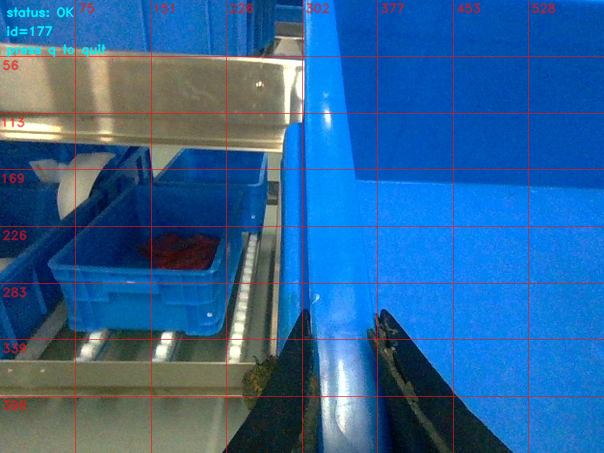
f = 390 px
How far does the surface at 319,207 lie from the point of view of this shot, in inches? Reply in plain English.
I'd say 4.2 in.
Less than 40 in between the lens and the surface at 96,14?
yes
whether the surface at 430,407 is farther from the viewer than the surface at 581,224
no
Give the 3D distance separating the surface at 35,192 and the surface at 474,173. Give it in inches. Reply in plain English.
Just about 43.2 in.
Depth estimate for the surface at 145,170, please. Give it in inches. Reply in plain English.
It's about 44.0 in away.
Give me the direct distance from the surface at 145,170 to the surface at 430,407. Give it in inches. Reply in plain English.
About 45.8 in.
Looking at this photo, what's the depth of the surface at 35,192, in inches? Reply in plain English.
Roughly 40.4 in from the viewpoint.
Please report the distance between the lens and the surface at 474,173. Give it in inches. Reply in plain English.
Around 12.3 in.
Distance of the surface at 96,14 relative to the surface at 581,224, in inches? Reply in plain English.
Looks like 20.5 in.
